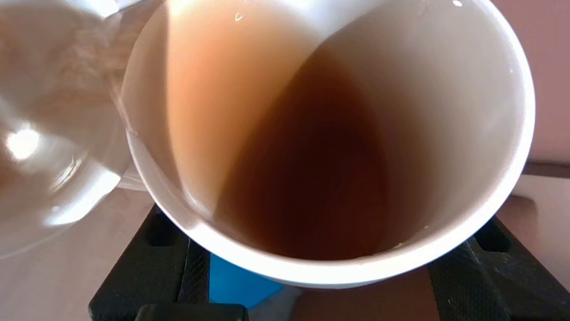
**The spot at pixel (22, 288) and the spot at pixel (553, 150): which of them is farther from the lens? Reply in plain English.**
For the spot at pixel (22, 288) versus the spot at pixel (553, 150), the deeper object is the spot at pixel (553, 150).

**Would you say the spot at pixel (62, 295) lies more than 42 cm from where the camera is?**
No.

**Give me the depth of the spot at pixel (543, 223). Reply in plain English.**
The spot at pixel (543, 223) appears at a camera distance of 47.3 cm.

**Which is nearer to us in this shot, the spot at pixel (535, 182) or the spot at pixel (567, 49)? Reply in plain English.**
Of the two, the spot at pixel (535, 182) and the spot at pixel (567, 49), the one nearest the camera is the spot at pixel (567, 49).

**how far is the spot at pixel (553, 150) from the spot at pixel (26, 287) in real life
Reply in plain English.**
The direct distance between the spot at pixel (26, 287) and the spot at pixel (553, 150) works out to 51.3 cm.

